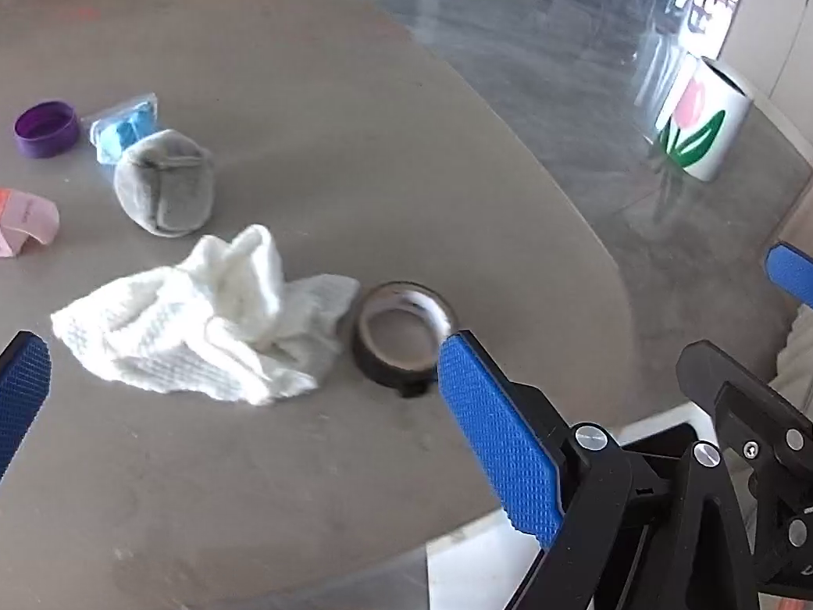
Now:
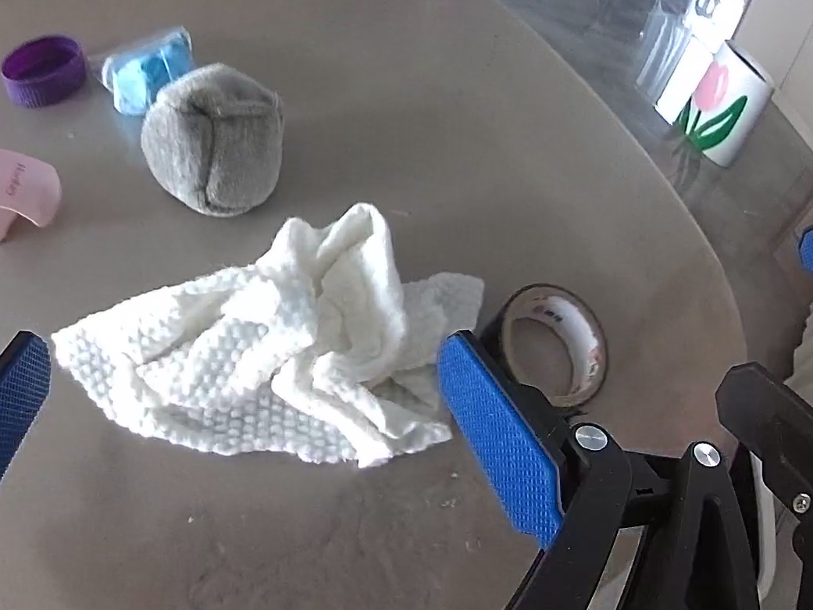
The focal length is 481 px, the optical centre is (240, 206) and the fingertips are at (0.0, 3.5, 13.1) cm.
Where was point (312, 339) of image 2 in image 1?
[214, 313]
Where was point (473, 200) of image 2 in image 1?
[365, 221]
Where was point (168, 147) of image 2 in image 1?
[129, 189]
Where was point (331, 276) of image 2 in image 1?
[232, 273]
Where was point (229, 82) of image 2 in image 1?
[173, 143]
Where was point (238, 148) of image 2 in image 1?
[177, 189]
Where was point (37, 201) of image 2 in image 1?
[42, 226]
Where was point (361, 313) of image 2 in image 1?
[252, 298]
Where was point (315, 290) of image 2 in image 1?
[218, 282]
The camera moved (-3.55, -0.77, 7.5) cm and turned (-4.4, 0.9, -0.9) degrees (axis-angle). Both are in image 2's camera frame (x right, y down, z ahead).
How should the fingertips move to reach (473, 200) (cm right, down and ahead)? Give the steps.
Match in image 1: (365, 221)
Lens distortion: too large to triangulate
Estimated depth ≈ 19.8 cm
Right of the camera ≈ 10.5 cm
Down from the camera ≈ -0.3 cm
From the fingertips = (right, down, depth) - fingertips = (10.5, -0.3, 19.8) - (0.0, 3.5, 13.1) = (10.5, -3.8, 6.7) cm
Between the fingers? no
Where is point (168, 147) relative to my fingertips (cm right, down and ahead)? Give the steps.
Match in image 1: (129, 189)
Lens distortion: small
With the camera's turn undone = (129, 189) rotated by (4.4, -0.9, 0.9) degrees = (121, 150)
Parallax in x = 121 - 168 = -47 px
Pixels from centre = 121 - 240 = -119 px
Depth = (focal length × move right - pixels from centre × move ahead) / parallax = (481 × (-3.55) - (-119) × 7.5) / (-47) = (-1707.55 - (-892.5)) / (-47) = -815.05 / (-47) = 17.3 cm
Right of the camera = (x - centre x) × depth / focal length = (168 - 240) × 17.3 / 481 = -2.6 cm
Down from the camera = (y - centre y) × depth / focal length = (147 - 206) × 17.3 / 481 = -2.1 cm
From the fingertips = (right, down, depth) - fingertips = (-2.6, -2.1, 17.3) - (0.0, 3.5, 13.1) = (-2.6, -5.6, 4.2) cm
Between the fingers? no
